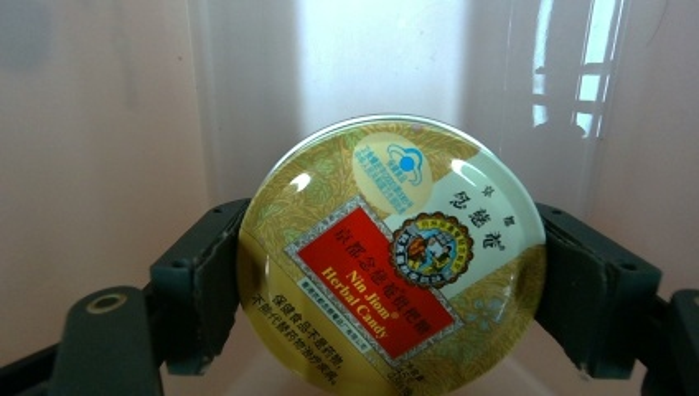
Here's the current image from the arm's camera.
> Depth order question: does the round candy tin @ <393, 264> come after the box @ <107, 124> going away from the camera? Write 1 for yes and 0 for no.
0
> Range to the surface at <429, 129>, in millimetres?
It's about 66 millimetres away.
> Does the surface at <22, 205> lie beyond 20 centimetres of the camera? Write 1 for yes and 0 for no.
0
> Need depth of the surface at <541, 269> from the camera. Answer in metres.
Approximately 0.072 metres.
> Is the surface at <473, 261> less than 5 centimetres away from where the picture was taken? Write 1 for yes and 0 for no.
0
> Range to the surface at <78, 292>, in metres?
Approximately 0.153 metres.
